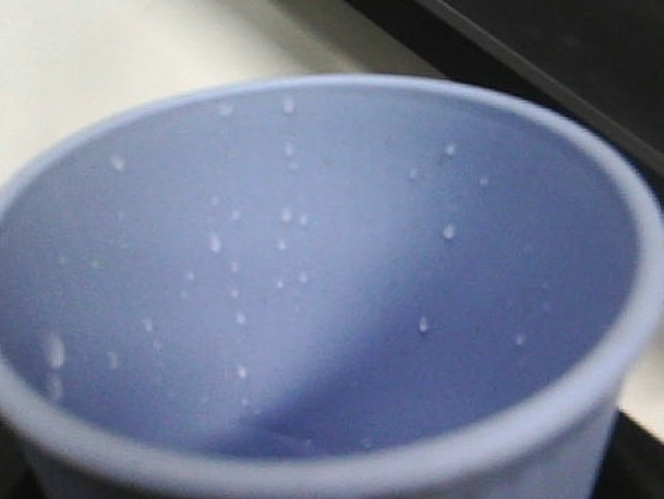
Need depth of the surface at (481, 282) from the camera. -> 11.7 cm.
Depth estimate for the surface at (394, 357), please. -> 14.0 cm or so.
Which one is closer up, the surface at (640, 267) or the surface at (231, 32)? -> It's the surface at (640, 267).
